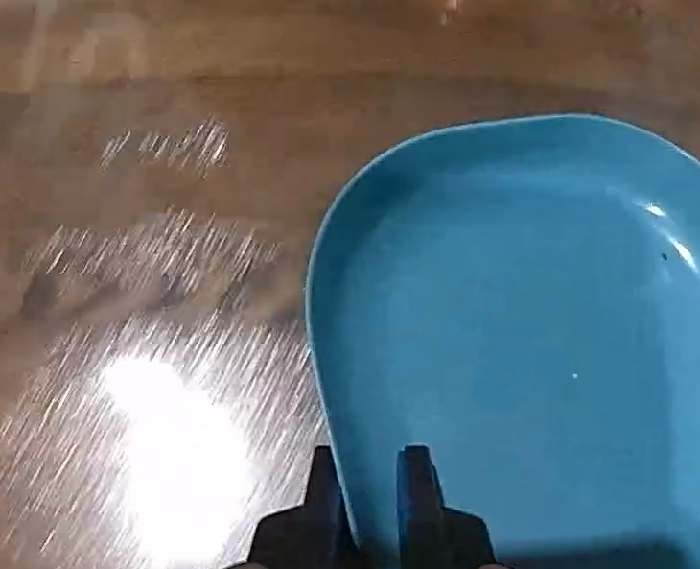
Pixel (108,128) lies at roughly 0.176 metres from the camera.
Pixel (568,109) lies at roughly 0.187 metres from the camera.
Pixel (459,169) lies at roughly 0.152 metres from the camera.
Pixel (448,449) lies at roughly 0.128 metres from the camera.
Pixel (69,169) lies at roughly 0.168 metres from the camera.
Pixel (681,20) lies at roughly 0.224 metres from the camera.
